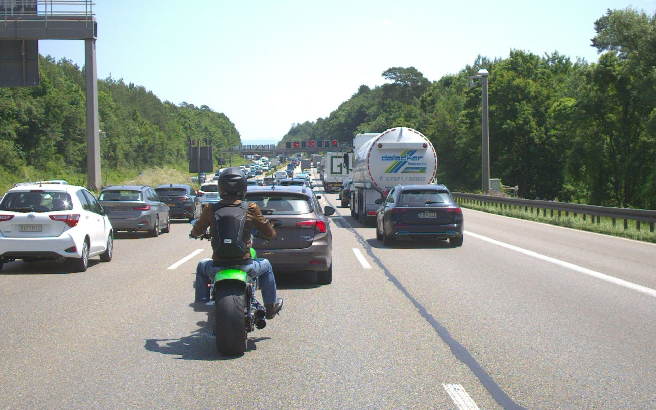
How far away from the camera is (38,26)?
144 feet

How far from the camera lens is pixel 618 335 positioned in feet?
38.9

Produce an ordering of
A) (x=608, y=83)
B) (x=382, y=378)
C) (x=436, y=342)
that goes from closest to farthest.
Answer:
1. (x=382, y=378)
2. (x=436, y=342)
3. (x=608, y=83)

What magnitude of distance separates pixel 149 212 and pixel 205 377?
2250cm

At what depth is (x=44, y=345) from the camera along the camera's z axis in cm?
1120

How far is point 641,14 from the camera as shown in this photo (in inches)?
2600

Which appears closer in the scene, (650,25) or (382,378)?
(382,378)

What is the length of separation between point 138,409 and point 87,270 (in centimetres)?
1172

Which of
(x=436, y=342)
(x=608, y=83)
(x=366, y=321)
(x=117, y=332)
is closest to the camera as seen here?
(x=436, y=342)

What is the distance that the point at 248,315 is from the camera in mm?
9818

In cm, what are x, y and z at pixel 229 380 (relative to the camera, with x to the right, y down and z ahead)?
(-75, 139, 912)

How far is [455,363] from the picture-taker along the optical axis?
32.9 feet

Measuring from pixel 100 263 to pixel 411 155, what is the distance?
18.6 meters

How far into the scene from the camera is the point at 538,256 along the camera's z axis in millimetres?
24260

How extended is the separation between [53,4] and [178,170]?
79.7ft

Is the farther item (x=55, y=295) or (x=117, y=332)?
(x=55, y=295)

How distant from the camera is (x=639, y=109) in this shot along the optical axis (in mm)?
74163

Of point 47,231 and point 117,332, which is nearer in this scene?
point 117,332

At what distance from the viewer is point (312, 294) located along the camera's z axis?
1620 cm

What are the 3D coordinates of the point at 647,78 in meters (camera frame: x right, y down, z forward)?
(20.07, -7.58, 73.06)

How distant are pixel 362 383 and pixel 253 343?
57.7 inches

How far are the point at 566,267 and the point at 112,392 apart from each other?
13910 millimetres

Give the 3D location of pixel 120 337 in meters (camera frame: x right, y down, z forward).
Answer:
(-2.05, 1.35, 11.68)
